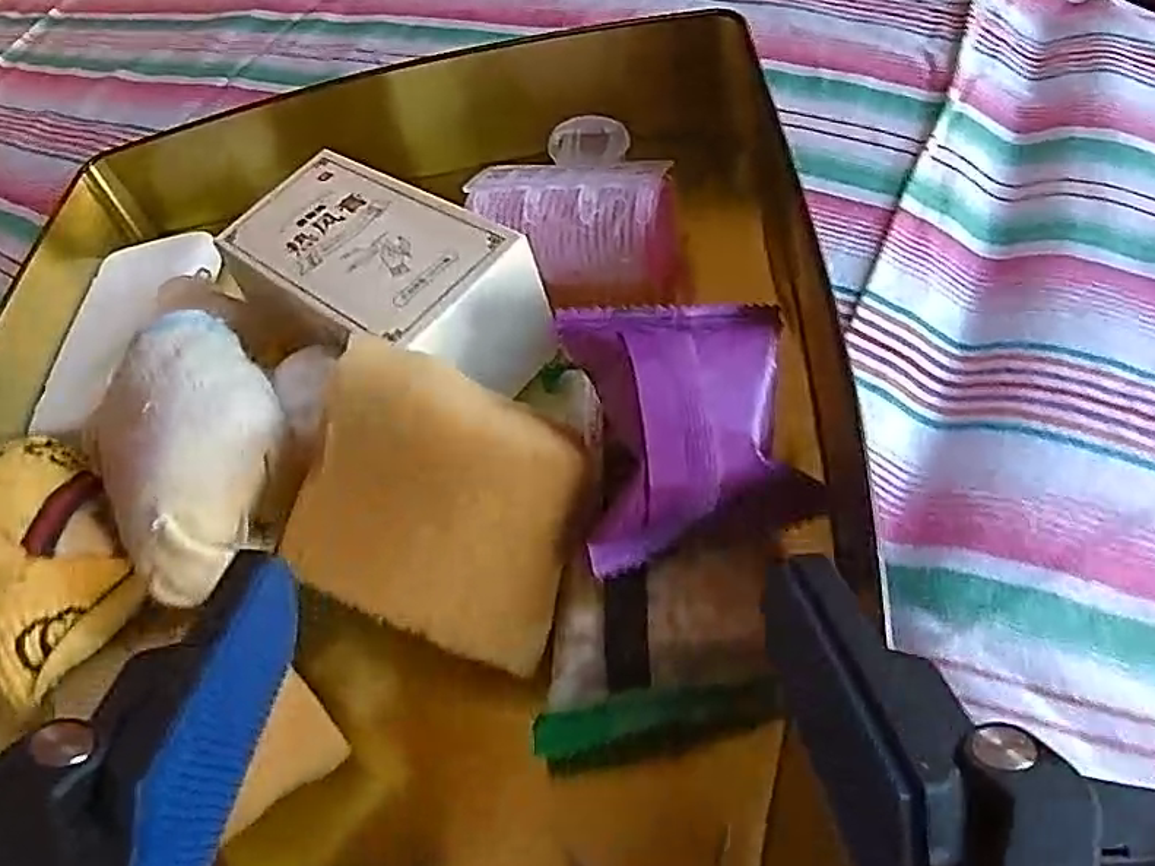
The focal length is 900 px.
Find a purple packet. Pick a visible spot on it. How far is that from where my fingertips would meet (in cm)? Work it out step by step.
Where the fingertips would meet: pixel (534, 574), depth ≈ 12.9 cm
Purple packet: pixel (681, 376), depth ≈ 19.0 cm
Forward = object depth - fingertip depth = 19.0 - 12.9 = 6.1 cm
Right of the fingertips ≈ 3.2 cm
Down from the fingertips ≈ -2.6 cm
Straight-line distance = √(forward² + right² + down²) = √(6.1² + 3.2² + (-2.6)²) = 7.4 cm
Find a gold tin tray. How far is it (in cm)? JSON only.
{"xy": [681, 79], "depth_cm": 30.5}
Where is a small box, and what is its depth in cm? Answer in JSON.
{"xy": [357, 250], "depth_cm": 25.5}
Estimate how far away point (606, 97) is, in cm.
31.5
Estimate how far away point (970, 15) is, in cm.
33.2
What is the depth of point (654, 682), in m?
0.182
